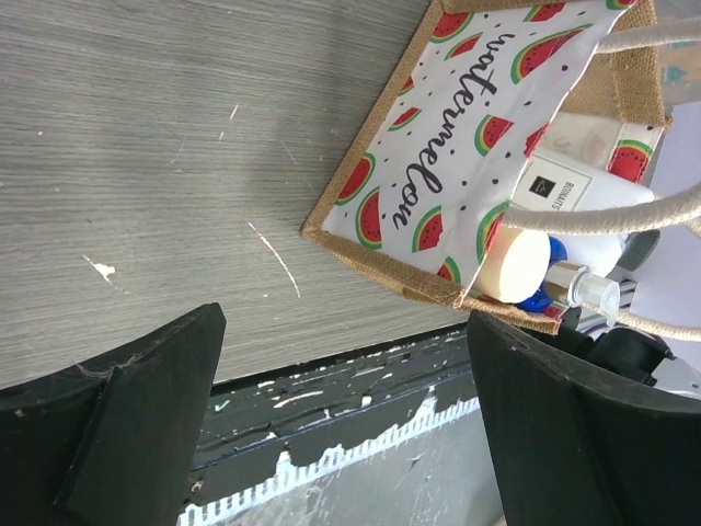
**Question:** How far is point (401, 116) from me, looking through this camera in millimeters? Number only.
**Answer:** 320

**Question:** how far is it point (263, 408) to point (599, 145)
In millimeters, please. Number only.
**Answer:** 357

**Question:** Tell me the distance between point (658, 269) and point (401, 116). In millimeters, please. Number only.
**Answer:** 673

